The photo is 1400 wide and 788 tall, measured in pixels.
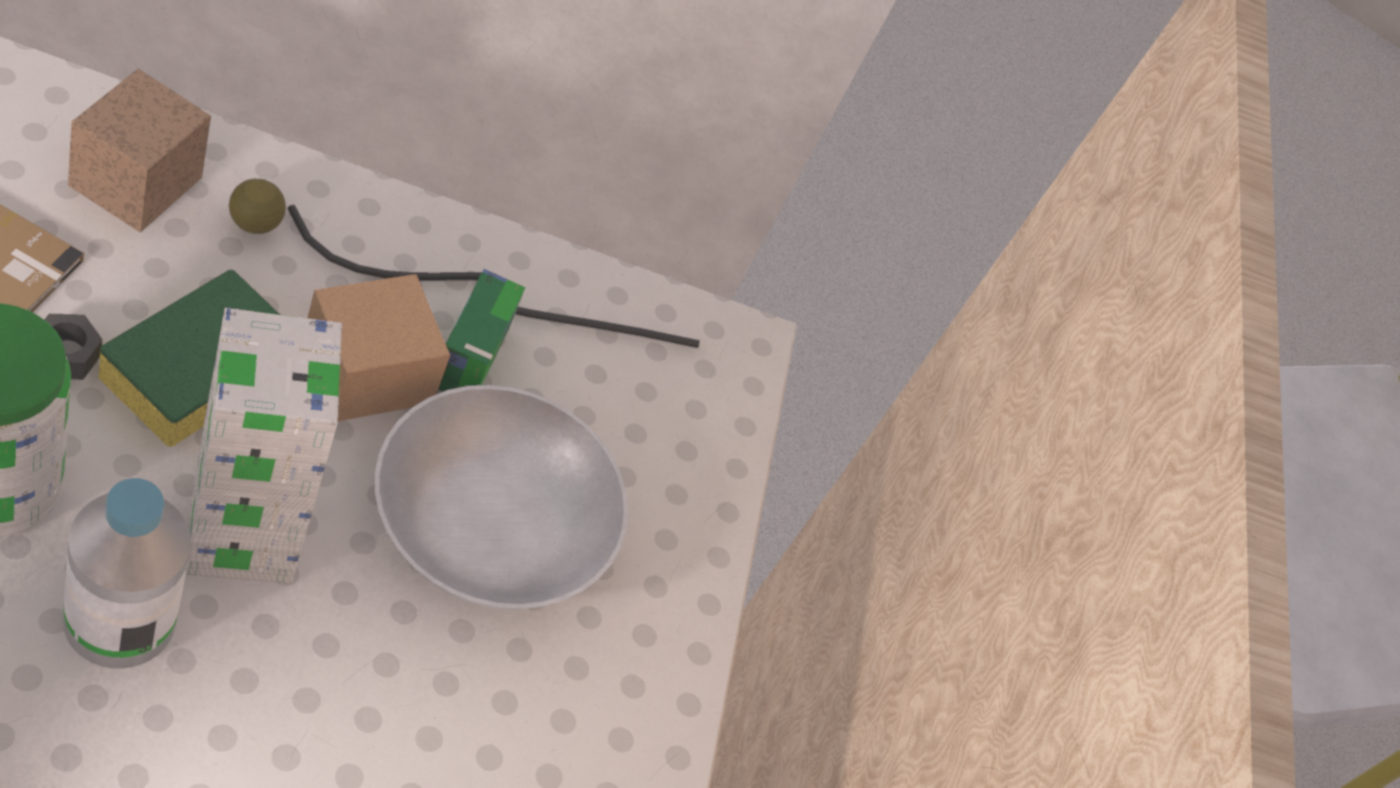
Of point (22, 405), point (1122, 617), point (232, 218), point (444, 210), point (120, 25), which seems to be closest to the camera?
point (1122, 617)

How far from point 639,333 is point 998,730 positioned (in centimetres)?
46.0

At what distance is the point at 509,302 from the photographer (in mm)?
1246

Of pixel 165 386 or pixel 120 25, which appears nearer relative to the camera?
pixel 165 386

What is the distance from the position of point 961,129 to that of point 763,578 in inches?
38.17

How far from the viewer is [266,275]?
1257mm

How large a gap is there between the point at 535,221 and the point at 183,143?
24.36 inches

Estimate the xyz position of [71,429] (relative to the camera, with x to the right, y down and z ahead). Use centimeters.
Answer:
(-40.5, 2.3, 114.1)

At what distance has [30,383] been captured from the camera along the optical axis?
3.256 feet

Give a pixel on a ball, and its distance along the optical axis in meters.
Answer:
(257, 206), 1.244 meters

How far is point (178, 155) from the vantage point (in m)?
1.223

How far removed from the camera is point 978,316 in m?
1.311

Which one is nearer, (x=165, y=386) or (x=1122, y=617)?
(x=1122, y=617)

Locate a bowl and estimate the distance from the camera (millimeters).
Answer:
(501, 497), 1210 millimeters

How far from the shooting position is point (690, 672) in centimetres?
118.5

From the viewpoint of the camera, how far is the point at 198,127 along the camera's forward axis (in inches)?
48.25

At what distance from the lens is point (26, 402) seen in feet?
3.232

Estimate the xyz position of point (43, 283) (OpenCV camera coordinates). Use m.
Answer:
(-0.439, -0.074, 1.183)

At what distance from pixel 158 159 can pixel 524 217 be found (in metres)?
0.637
